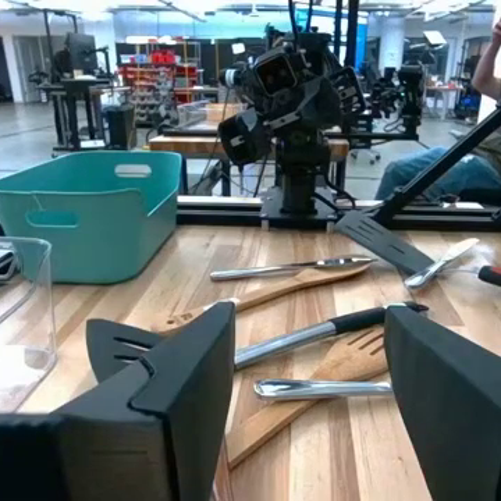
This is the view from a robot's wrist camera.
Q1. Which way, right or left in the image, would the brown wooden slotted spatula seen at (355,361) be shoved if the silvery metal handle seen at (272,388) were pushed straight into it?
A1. right

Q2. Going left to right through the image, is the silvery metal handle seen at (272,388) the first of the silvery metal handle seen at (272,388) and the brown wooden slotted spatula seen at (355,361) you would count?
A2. yes

